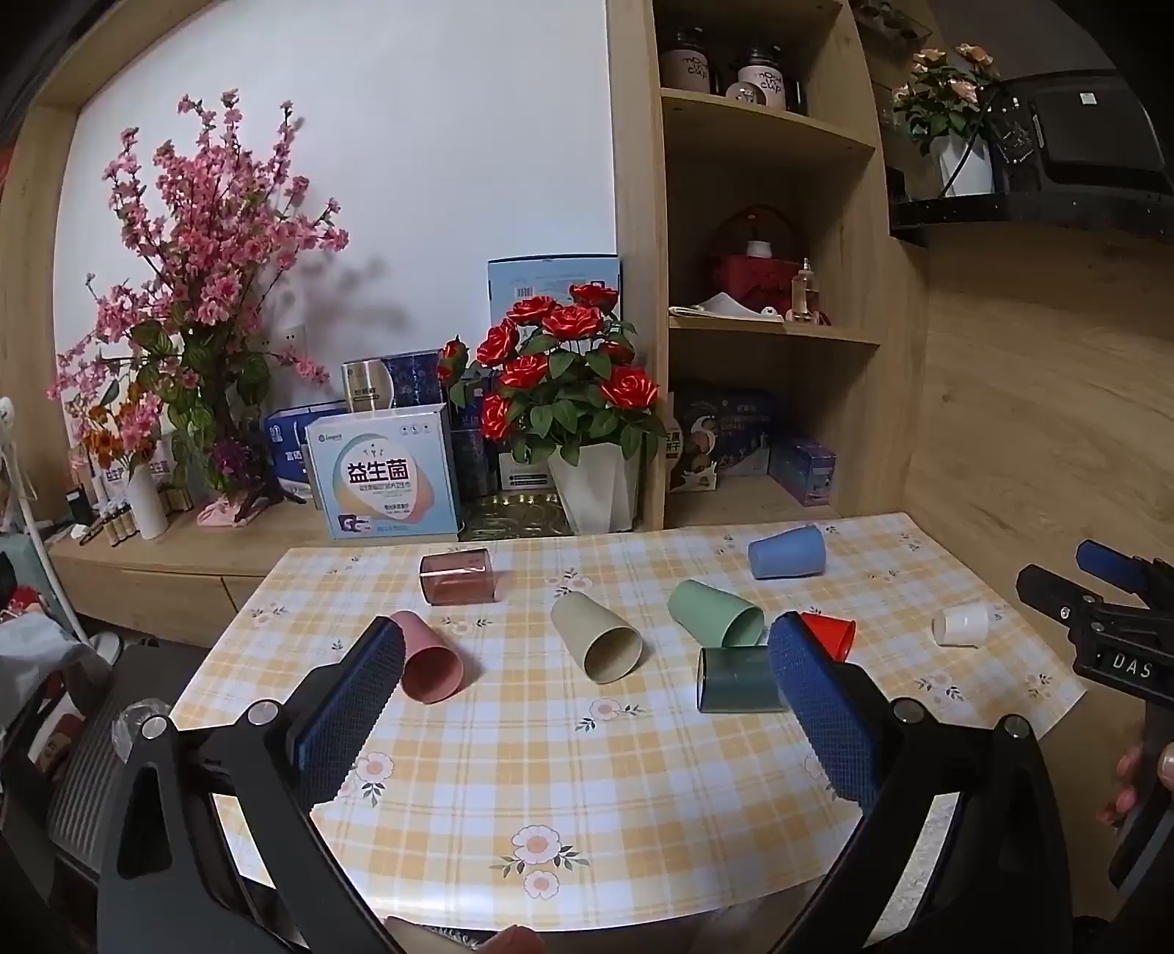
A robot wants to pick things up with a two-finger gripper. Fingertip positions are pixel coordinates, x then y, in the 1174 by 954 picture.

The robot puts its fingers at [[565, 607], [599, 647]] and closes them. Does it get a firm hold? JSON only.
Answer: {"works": false, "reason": "finger_hits_object"}

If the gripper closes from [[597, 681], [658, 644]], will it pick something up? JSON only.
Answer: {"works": false, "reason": "misses"}

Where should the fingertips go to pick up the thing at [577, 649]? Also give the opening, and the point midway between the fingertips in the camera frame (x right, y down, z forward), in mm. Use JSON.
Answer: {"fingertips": [[564, 652], [638, 627]], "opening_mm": 88, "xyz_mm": [19, 162, 465]}

